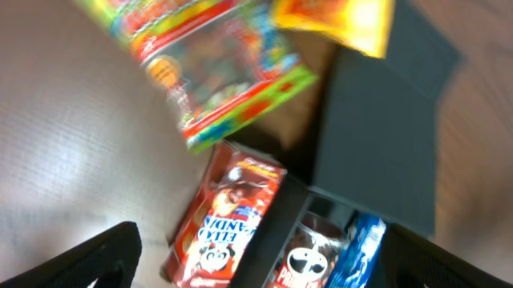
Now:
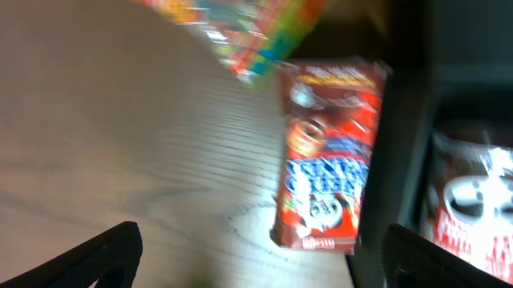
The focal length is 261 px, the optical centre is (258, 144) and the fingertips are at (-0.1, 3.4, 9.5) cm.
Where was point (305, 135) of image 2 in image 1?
[226, 200]
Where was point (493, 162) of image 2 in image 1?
[316, 241]
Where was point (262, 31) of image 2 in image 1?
[216, 114]
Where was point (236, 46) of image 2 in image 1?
[194, 116]
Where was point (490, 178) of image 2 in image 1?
[313, 250]
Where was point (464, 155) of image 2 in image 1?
[305, 234]
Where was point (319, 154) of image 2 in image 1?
[229, 215]
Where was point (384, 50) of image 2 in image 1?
[281, 156]
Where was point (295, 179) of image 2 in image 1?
[206, 230]
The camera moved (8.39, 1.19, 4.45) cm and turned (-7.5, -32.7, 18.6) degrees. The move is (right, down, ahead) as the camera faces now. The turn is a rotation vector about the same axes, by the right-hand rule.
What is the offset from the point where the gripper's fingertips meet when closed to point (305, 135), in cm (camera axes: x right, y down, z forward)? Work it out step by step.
Match in image 1: (226, 200)
Lens distortion: small
Without the rotation = (226, 200) rotated by (7.5, 32.7, -18.6) degrees = (397, 151)
Disparity in x = 397 − 305 = 92 px
Pixels from centre = 397 − 258 = 139 px
Depth = (focal length × move right − pixels from centre × move ahead) / disparity = (261 × 8.39 − 139 × 4.45) / 92 = (2189.79 − 618.55) / 92 = 1571.24 / 92 = 17.1 cm
Right of the camera = (x − centre x) × depth / focal length = (305 − 258) × 17.1 / 261 = 3.1 cm
Down from the camera = (y − centre y) × depth / focal length = (135 − 144) × 17.1 / 261 = -0.6 cm
From the fingertips = (right, down, depth) − fingertips = (3.1, -0.6, 17.1) − (-0.1, 3.4, 9.5) = (3.2, -4.0, 7.6) cm
Between the fingers? no
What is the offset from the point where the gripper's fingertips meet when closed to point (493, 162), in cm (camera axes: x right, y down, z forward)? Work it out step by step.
Match in image 1: (316, 241)
Lens distortion: small
Without the rotation = (316, 241) rotated by (7.5, 32.7, -18.6) degrees = (550, 173)
Disparity in x = 550 − 493 = 57 px
Pixels from centre = 550 − 258 = 292 px
Depth = (focal length × move right − pixels from centre × move ahead) / disparity = (261 × 8.39 − 292 × 4.45) / 57 = (2189.79 − 1299.4) / 57 = 890.39 / 57 = 15.6 cm
Right of the camera ≈ 14.2 cm
Down from the camera ≈ 1.1 cm
From the fingertips = (right, down, depth) − fingertips = (14.2, 1.1, 15.6) − (-0.1, 3.4, 9.5) = (14.3, -2.3, 6.1) cm
Between the fingers? no
